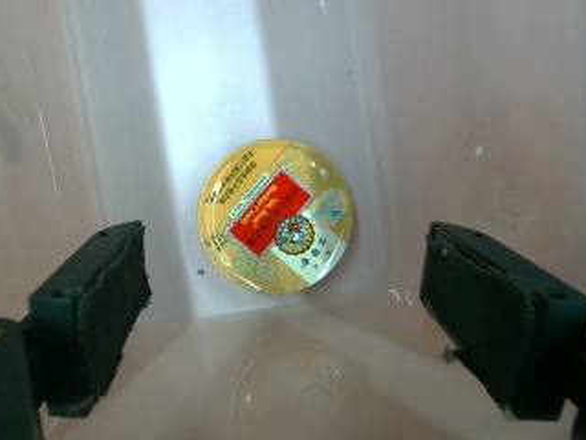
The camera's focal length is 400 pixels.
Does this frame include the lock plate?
No.
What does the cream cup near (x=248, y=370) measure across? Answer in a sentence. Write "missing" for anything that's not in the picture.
missing
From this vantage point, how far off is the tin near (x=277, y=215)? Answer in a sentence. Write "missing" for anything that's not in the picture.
The camera is 177 millimeters from the tin near (x=277, y=215).
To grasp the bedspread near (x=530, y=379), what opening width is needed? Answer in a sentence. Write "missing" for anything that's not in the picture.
missing
